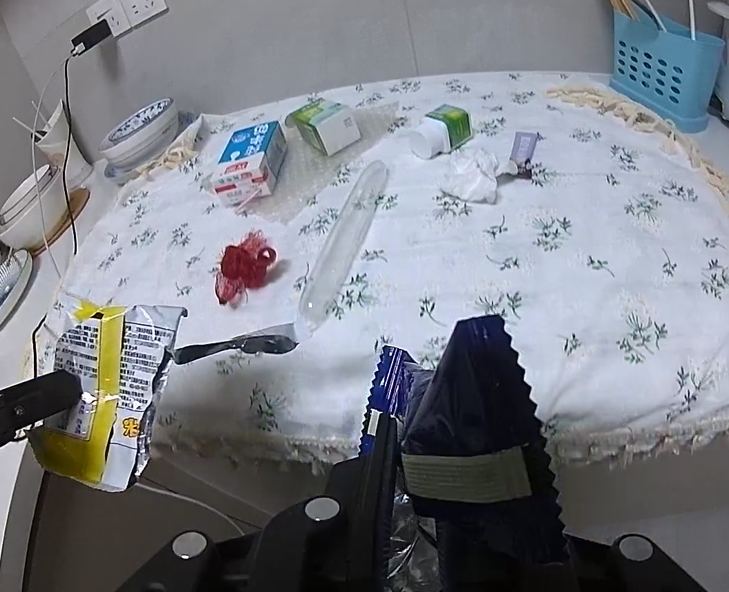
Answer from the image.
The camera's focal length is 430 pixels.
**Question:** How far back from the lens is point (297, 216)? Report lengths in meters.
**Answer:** 0.439 m

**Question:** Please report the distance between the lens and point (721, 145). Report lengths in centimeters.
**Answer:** 38.0 cm

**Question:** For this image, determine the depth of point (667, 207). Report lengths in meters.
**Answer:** 0.329 m

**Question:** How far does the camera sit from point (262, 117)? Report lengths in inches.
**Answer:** 25.4 in

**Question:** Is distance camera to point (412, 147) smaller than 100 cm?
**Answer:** Yes

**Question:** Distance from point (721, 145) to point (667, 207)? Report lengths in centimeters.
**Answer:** 20.5 cm

